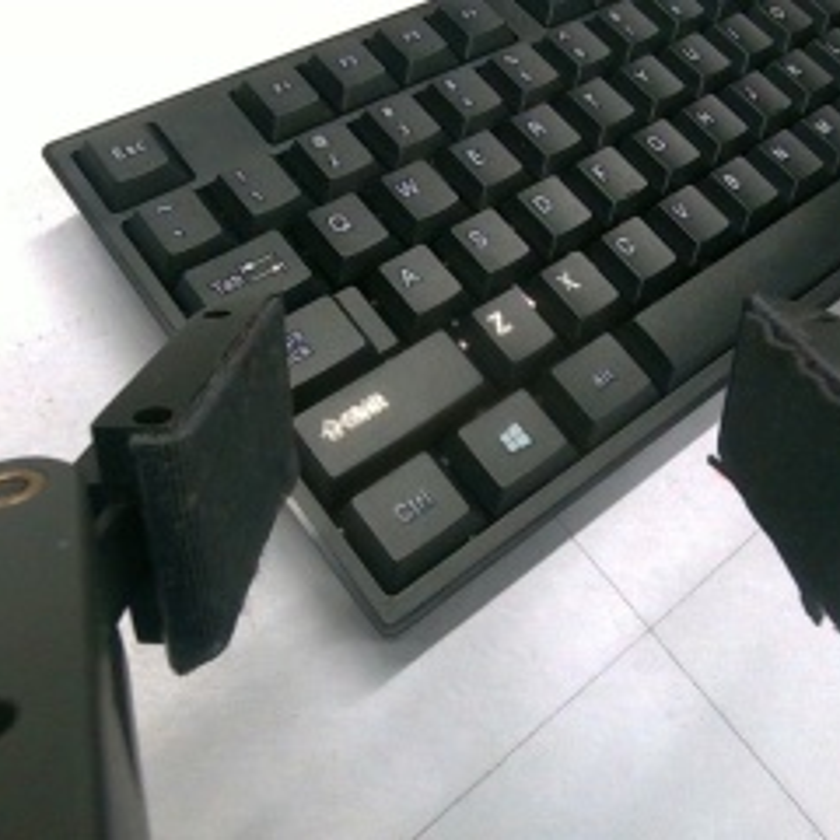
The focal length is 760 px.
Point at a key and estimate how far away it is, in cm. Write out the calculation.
Pixel: (390, 411)
Opposite edges: (362, 378), (408, 452)
Size in pixels = √((408 - 362)² + (452 - 378)²) = 87 px
Real size ≈ 1.7 cm
Depth = focal length × real size / size in pixels = 760 × 1.7 / 87 = 14.9 cm
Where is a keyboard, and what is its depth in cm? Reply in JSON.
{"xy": [512, 180], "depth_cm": 17.3}
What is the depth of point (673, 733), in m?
0.140
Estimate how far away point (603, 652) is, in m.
0.146
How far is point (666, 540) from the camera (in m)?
0.159
